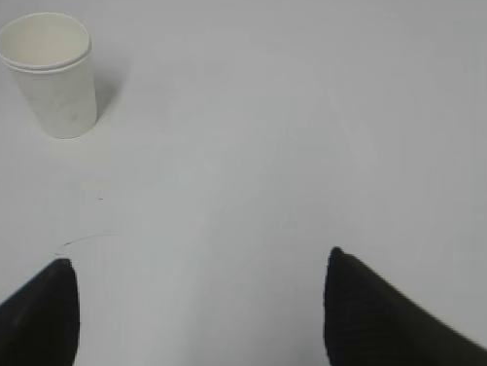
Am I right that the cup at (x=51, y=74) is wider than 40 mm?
Yes.
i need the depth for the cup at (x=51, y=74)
0.364 m.
